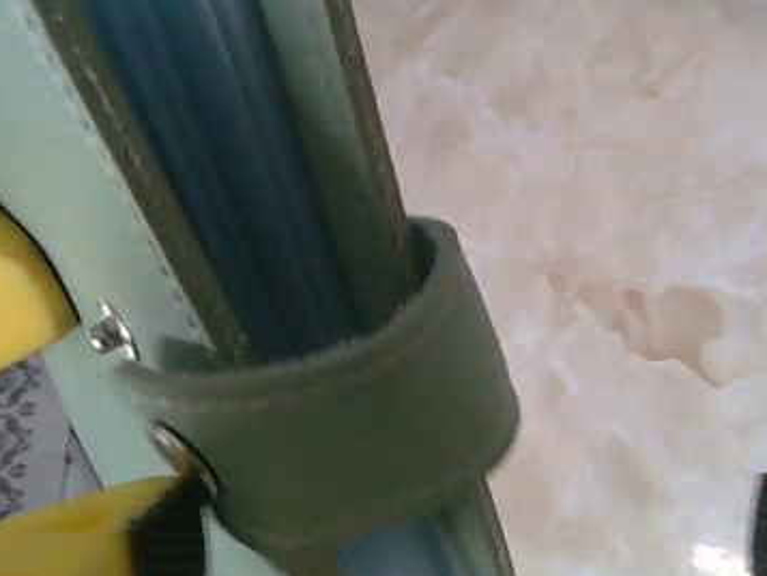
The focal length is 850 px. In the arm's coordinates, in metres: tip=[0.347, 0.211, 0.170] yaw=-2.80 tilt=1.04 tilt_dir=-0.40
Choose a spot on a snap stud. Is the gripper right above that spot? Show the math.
Snap stud: pixel (179, 450)
Where the gripper would land: (480, 517)
Error right in the image ≈ -0.010 m
Error up in the image ≈ 0.009 m
Image right, in the arm's axes = (cos(yaw), sin(yaw)) = (cos(-2.80), sin(-2.80)) = (-0.942, -0.335)
Image up, in the arm's axes = (-sin(yaw), cos(yaw)) = (0.335, -0.942)
Move = error right × image right + error up × image up = -0.010 × (-0.942, -0.335) + 0.009 × (0.335, -0.942) = (0.012, -0.005) m
New position = tip + move = (0.347, 0.211) + (0.012, -0.005) = (0.359, 0.206) m
Length of the move = √(0.012² + (-0.005)²) = 0.013 m
Lined up (within 0.02 m)? 0.013 < 0.02, so yes
